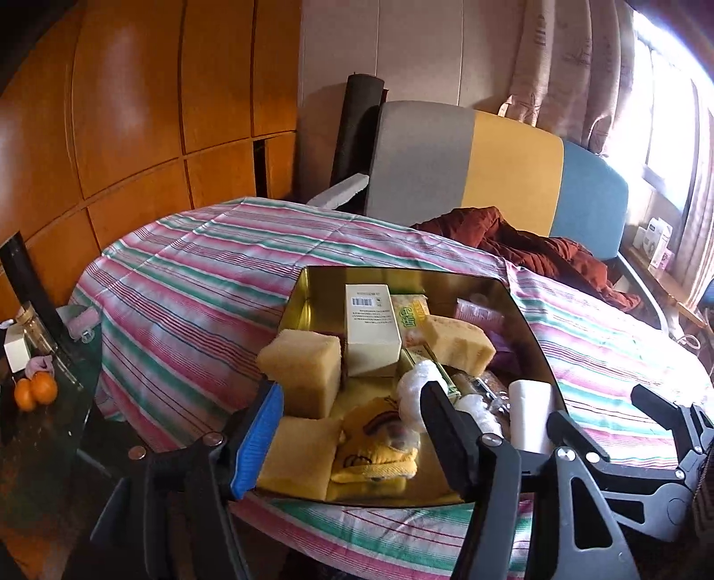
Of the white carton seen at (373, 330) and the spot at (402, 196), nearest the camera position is the white carton seen at (373, 330).
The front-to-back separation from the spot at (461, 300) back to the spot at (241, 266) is 0.11 metres.
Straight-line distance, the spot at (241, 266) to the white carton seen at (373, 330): 0.30 metres.
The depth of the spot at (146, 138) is 0.51 metres.
